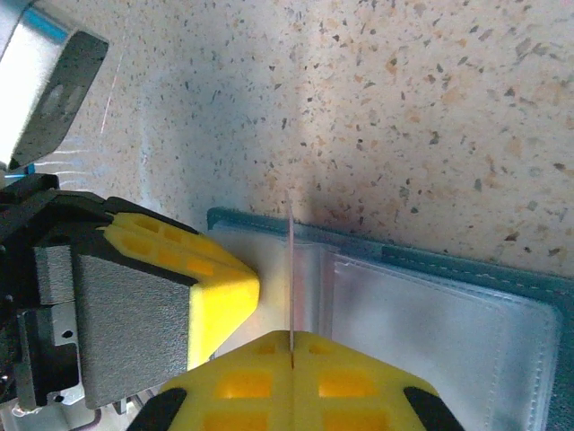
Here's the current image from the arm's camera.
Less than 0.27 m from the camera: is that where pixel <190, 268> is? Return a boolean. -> true
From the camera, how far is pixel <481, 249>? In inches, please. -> ~3.7 in
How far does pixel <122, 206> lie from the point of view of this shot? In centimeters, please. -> ~14.3 cm
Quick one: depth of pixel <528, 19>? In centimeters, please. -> ~7.8 cm
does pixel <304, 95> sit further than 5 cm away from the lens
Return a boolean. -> true
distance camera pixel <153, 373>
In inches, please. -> ~4.7 in
